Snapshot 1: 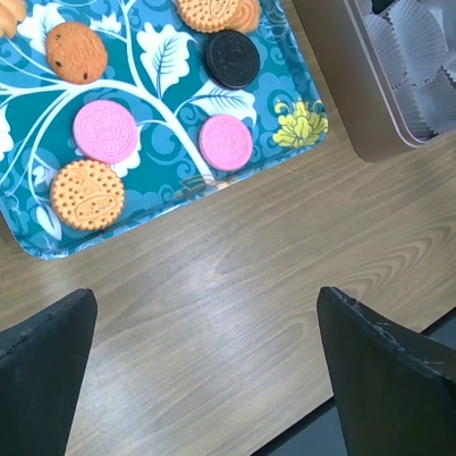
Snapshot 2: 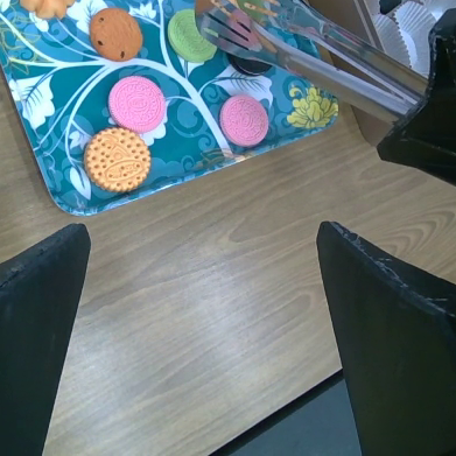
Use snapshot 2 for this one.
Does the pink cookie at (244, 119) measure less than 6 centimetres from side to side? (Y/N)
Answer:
Y.
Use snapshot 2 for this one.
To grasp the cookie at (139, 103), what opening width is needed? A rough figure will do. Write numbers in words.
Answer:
Four centimetres.
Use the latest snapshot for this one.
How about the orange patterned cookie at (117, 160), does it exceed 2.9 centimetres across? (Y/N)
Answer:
Y.
